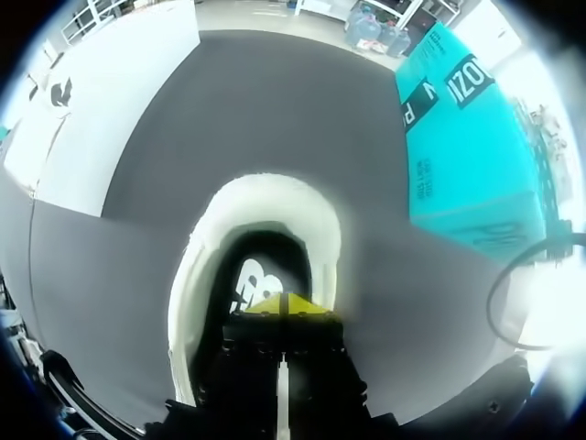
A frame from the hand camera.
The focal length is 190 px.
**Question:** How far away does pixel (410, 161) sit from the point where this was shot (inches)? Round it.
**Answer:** 8 in.

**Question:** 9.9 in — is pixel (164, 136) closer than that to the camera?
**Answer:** Yep.

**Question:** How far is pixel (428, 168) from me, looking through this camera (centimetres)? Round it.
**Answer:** 16 cm.

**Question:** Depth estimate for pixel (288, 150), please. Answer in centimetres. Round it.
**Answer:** 18 cm.

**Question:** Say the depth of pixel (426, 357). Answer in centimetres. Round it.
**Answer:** 17 cm.

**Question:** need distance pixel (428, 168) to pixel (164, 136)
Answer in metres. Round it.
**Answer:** 0.28 m.

